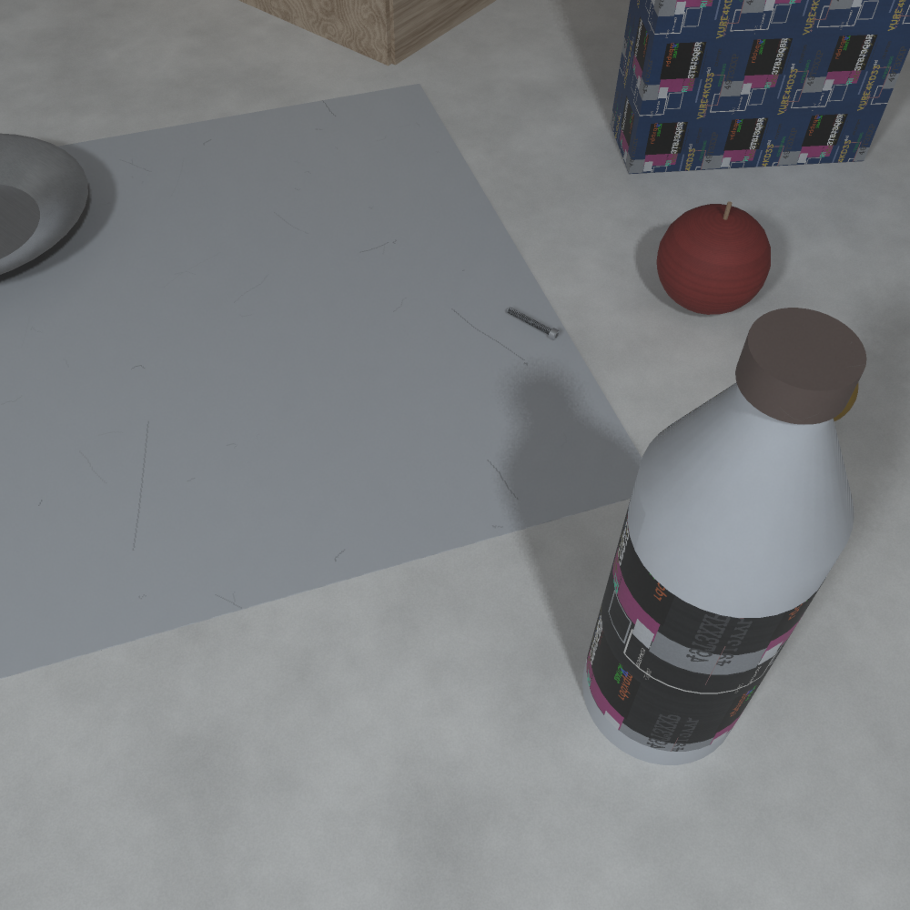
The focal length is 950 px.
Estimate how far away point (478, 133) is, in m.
0.661
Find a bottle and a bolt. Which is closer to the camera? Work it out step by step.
Bottle: at (725, 542), depth ~ 27.1 cm
Bolt: at (534, 323), depth ~ 53.8 cm
Depths: 27.1 < 53.8
Closer: bottle
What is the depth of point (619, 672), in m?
0.353
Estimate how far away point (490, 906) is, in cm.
35.3
